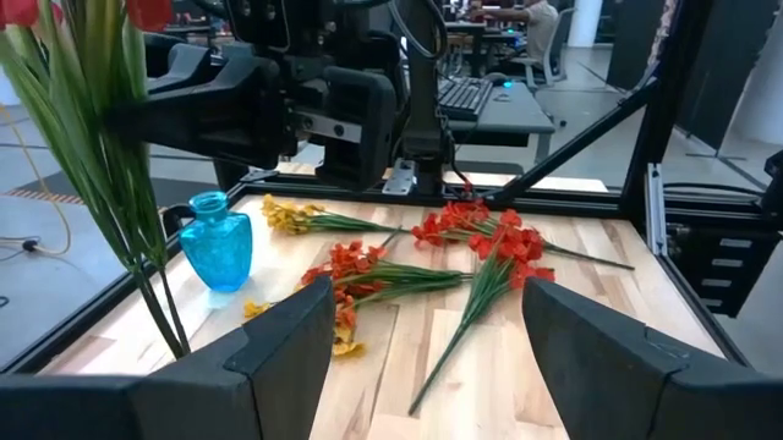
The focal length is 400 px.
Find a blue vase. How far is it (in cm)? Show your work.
Location: (217, 245)
Edges: (211, 191), (221, 292)
Size in pixels = √((221 - 211)² + (292 - 191)²) = 101 px
Real size ≈ 13.5 cm
Depth = focal length · real size / size in pixels = 400 · 13.5 / 101 = 53.5 cm
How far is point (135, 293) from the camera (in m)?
0.528
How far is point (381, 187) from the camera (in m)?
0.786
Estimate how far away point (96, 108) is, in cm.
16.4
